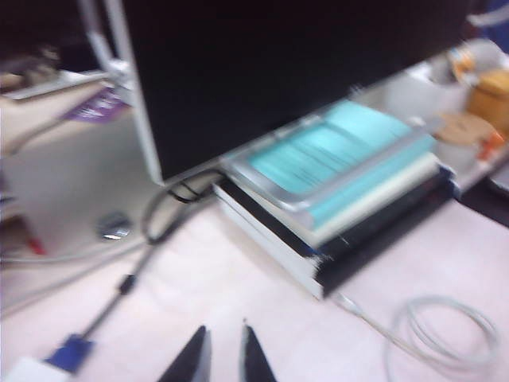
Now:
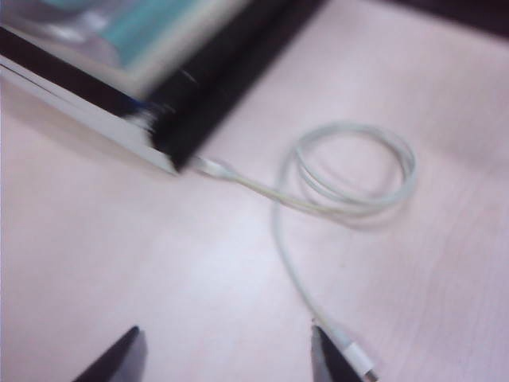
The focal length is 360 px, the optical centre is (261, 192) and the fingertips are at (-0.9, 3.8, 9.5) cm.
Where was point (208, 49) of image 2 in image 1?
[359, 227]
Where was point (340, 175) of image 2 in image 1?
[440, 334]
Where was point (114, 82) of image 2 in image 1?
[304, 237]
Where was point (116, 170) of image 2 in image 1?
[283, 287]
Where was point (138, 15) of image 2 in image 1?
[329, 204]
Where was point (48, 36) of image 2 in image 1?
[277, 205]
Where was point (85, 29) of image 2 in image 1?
[299, 206]
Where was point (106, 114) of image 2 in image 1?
[295, 254]
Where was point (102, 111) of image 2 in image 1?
[291, 250]
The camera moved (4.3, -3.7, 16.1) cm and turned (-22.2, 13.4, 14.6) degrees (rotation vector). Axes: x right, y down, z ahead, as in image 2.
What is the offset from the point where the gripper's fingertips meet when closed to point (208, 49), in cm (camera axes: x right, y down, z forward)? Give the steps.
Same point in image 1: (359, 227)
Lens distortion: small
With the camera's turn undone = (359, 227) rotated by (22.2, -13.4, -14.6) degrees = (262, 71)
Disparity in x = 262 − 208 = 54 px
Pixels from centre = 262 − 261 = 1 px
Depth = (focal length × move right − pixels from centre × move ahead) / disparity = (360 × 4.3 − 1 × 16.1) / 54 = (1548 − 16.1) / 54 = 1531.9 / 54 = 28.4 cm
Right of the camera ≈ -4.1 cm
Down from the camera ≈ -11.1 cm
Offset = (right, down, depth) − fingertips = (-4.1, -11.1, 28.4) − (-0.9, 3.8, 9.5) = (-3.2, -14.9, 18.9) cm
Between the fingers? no
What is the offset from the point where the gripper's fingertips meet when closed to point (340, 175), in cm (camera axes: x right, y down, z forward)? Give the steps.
Same point in image 1: (440, 334)
Lens distortion: small
With the camera's turn undone = (440, 334) rotated by (22.2, -13.4, -14.6) degrees = (347, 151)
Disparity in y = 151 − 175 = -24 px
Pixels from centre = 151 − 192 = -41 px
Depth = (focal length × move down − pixels from centre × move ahead) / disparity = (360 × (-3.7) − (-41) × 16.1) / (-24) = (-1332 − (-660.1)) / (-24) = -671.9 / (-24) = 28.0 cm
Right of the camera = (x − centre x) × depth / focal length = (340 − 261) × 28.0 / 360 = 6.1 cm
Down from the camera = (y − centre y) × depth / focal length = (175 − 192) × 28.0 / 360 = -1.3 cm
Offset = (right, down, depth) − fingertips = (6.1, -1.3, 28.0) − (-0.9, 3.8, 9.5) = (7.0, -5.1, 18.5) cm
Between the fingers? no
